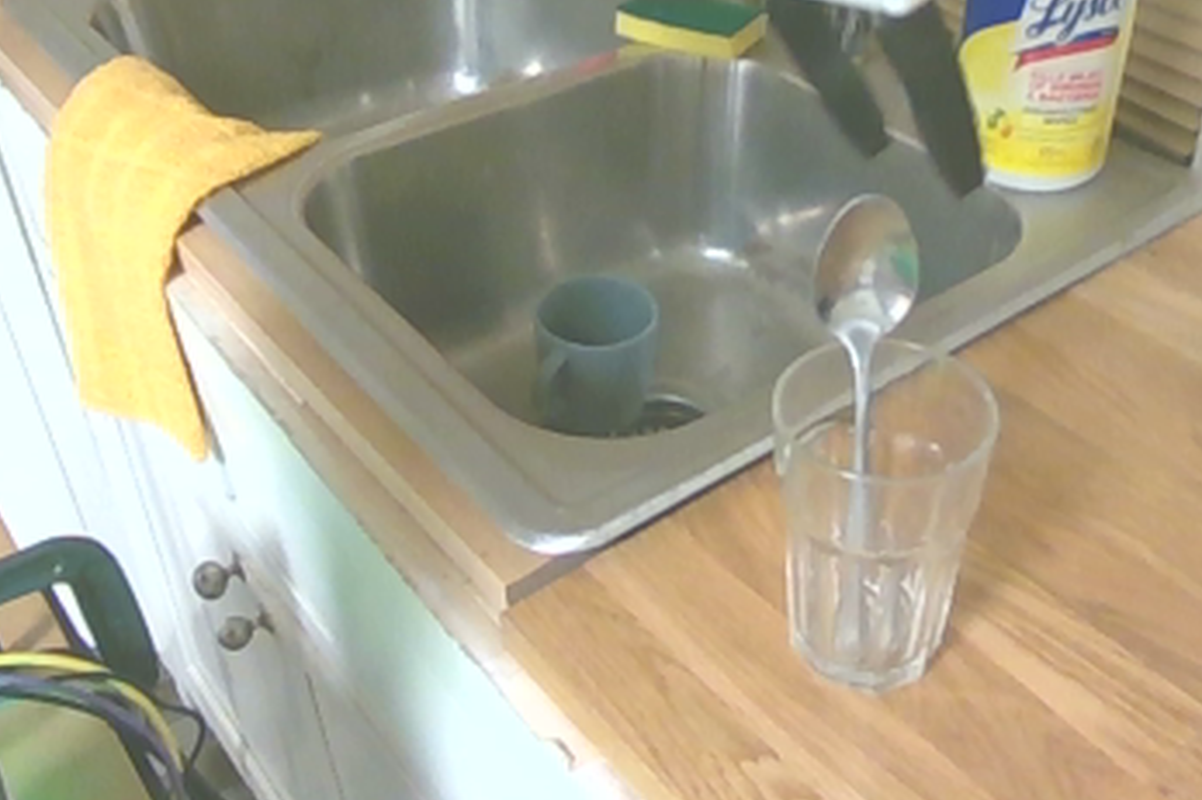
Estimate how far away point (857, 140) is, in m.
0.623
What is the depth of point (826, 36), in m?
0.604
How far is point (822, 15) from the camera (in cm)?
60.1
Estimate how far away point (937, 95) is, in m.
0.523
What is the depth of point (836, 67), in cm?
61.0
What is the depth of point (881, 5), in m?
0.497
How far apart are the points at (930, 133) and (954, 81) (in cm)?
2.2
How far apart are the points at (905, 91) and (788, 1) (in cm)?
9.2
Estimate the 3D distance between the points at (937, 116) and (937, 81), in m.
0.014
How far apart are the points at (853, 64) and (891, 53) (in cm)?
9.6
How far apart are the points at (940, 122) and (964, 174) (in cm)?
2.7
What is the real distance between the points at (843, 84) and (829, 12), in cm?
3.3
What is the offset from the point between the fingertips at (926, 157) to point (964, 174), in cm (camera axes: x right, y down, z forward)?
0.7, 1.2, -4.6
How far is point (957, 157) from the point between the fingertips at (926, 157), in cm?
5.2
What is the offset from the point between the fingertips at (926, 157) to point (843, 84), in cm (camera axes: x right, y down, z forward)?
-3.4, -3.5, 2.2
